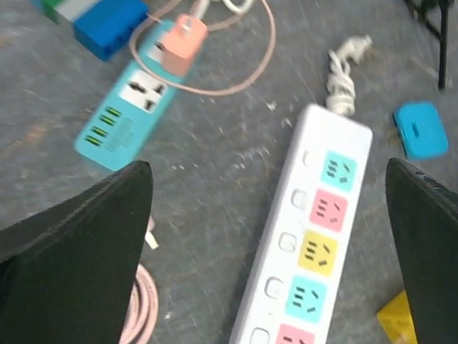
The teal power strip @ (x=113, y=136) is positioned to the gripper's left.
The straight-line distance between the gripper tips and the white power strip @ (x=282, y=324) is 275 millimeters.
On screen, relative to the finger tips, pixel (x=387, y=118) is higher.
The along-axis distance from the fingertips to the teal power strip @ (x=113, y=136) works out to 150 millimeters.
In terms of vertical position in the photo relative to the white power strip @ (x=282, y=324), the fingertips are further up.
